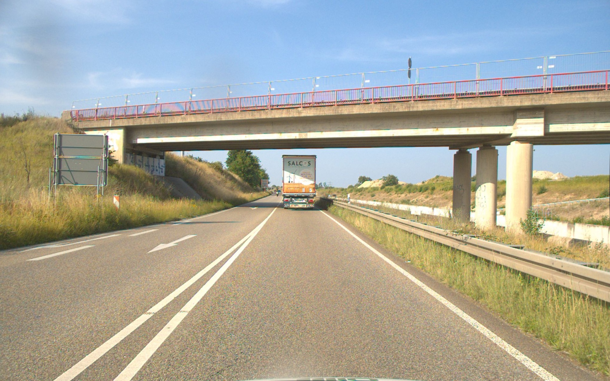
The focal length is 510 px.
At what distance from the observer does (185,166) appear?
60.4 m

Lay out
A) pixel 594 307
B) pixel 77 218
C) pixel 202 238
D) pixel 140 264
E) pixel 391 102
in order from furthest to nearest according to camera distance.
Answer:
pixel 391 102, pixel 77 218, pixel 202 238, pixel 140 264, pixel 594 307

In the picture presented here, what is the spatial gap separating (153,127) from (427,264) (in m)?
35.1

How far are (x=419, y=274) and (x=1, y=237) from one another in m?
10.8

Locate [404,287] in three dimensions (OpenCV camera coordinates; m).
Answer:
(1.55, 1.55, 8.36)

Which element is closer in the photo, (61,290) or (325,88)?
(61,290)

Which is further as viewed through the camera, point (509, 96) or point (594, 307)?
point (509, 96)

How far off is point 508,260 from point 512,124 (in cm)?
2331

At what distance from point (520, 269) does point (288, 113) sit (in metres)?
27.9

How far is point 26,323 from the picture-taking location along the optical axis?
5.85 m

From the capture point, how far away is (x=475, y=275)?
817 cm

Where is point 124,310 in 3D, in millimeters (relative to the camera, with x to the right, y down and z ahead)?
(-2368, 1491, 6534)

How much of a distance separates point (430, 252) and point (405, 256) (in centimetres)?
199

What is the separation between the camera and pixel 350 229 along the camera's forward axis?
20587mm

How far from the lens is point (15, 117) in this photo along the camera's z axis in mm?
43546

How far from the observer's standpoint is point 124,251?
1261 cm

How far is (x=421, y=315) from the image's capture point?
6.42m

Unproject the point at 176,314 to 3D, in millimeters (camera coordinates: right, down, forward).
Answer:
(-1644, 1487, 6295)

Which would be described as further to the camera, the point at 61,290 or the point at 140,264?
the point at 140,264

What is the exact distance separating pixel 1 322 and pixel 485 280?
6.39 meters

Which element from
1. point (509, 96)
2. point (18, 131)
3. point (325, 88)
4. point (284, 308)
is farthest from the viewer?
point (18, 131)

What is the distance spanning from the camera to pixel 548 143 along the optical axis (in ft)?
121

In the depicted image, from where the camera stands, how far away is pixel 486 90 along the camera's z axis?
28.5 metres
